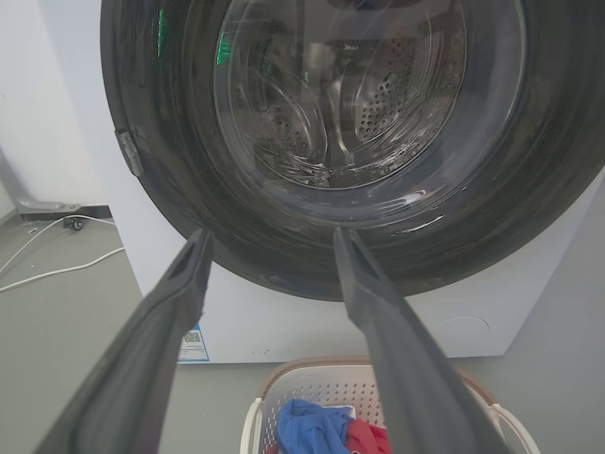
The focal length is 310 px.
Now find how far the point at (346, 137) is from the washing machine door at (539, 158). Report lengths in cm.
20.1

Guess how far the washing machine door at (539, 158) is from the lens. Report lengths in cm.
32.4

Let me know whether the point at (302, 108) is farther from the camera than 20cm. Answer yes or no.
yes

Give me the direct distance from the point at (302, 108) to the point at (327, 15). Report lengths in cm.
9.6

I need the actual distance from the point at (534, 63) to the point at (475, 167), not the on-screen one. Report lengths in cm.
11.3

distance camera the point at (534, 159)
Report lengths in cm.
32.6

Check whether the point at (327, 15) lies at a greater depth than the point at (346, 137). Answer yes or no.
no

